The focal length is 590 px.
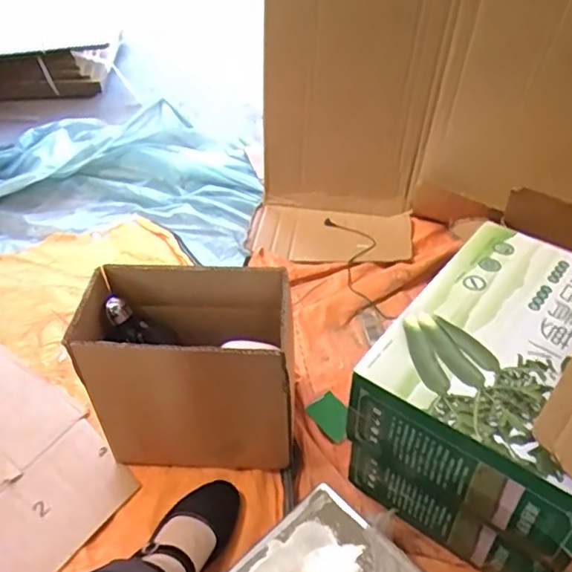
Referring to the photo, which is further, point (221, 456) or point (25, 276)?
point (25, 276)

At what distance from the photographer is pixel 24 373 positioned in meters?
0.990

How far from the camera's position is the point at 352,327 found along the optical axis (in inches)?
42.51

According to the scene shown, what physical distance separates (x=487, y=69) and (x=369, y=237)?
383 millimetres

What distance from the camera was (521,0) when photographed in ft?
3.151

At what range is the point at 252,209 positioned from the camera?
4.272 ft

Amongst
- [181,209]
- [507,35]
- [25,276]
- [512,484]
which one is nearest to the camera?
[512,484]

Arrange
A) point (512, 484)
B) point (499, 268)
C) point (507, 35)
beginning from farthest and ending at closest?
point (507, 35) > point (499, 268) > point (512, 484)

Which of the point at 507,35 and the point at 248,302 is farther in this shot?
the point at 507,35

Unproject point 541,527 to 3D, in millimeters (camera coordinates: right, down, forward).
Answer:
(246, 233, 567)

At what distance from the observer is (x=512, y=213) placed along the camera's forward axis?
1.052 m

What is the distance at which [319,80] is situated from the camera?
1.110 meters

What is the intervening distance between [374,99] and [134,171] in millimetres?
659

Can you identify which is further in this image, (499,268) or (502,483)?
(499,268)

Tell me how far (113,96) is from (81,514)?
1.268m

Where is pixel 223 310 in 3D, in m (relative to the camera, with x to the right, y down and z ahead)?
(-0.088, 0.034, 0.829)

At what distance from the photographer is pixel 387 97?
113.8 centimetres

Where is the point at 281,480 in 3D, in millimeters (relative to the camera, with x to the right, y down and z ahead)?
(-7, 277, 840)

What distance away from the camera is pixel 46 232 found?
1288 mm

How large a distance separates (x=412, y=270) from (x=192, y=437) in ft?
1.837

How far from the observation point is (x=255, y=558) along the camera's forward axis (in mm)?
664

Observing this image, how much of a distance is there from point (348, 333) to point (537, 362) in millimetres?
456

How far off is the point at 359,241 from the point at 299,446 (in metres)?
0.499
